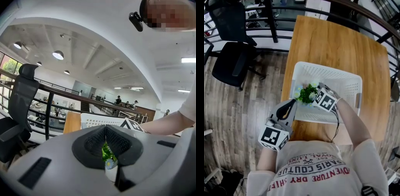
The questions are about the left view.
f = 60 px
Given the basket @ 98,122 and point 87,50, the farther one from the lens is point 87,50.
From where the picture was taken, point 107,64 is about 399 centimetres away.
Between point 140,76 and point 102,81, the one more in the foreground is point 140,76.
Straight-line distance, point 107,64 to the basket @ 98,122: 463 centimetres.
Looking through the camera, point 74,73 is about 561 centimetres away.
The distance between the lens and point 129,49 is 109 centimetres.
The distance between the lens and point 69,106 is 592 centimetres.
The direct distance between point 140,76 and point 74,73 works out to 595 centimetres.
